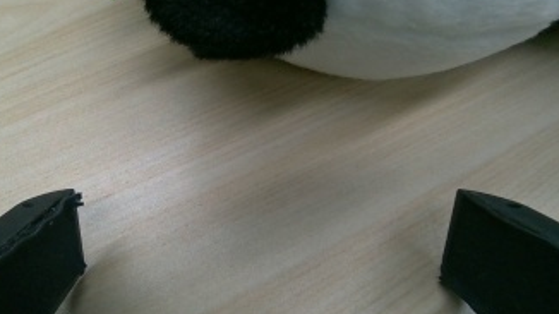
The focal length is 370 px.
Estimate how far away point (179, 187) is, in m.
0.111
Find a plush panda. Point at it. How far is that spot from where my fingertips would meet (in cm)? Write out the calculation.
Where the fingertips would meet: pixel (261, 204), depth ≈ 11.2 cm
Plush panda: pixel (371, 28), depth ≈ 7.8 cm
Ahead = object depth - fingertip depth = 7.8 - 11.2 = -3.4 cm
Right of the fingertips ≈ 2.0 cm
Down from the fingertips ≈ -3.9 cm
Straight-line distance = √(ahead² + right² + down²) = √((-3.4)² + 2.0² + (-3.9)²) = 5.5 cm
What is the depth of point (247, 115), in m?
0.121
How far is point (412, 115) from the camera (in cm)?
12.0
